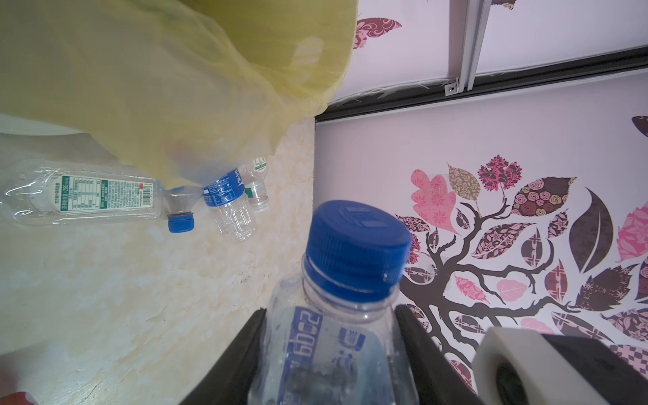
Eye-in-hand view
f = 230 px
**Question:** How far apart are point 333,204 and point 517,185 in real space, point to point? I need it in cm. Tell me briefly.
**Answer:** Best guess: 63.4 cm.

**Question:** Point 73,211 further away than point 521,29?
**Answer:** No

**Question:** Give me the range from the camera to point 239,343. I need it in cm. Tell me briefly.
**Answer:** I'd estimate 7.1 cm.

**Question:** What depth would a depth sensor at the camera report for point 214,219? I need it in cm. Tell me briefly.
**Answer:** Approximately 39.8 cm.

**Question:** distance camera point 333,204
I need it in cm. Tell me briefly.
**Answer:** 9.0 cm, roughly.

**Question:** How far from point 554,63 is point 214,219? I need it in cm. Tell me briefly.
**Answer:** Around 77.6 cm, point to point.

**Question:** Estimate the camera's range to point 517,185. I need it in cm. Tell me briefly.
**Answer:** Looks like 53.7 cm.

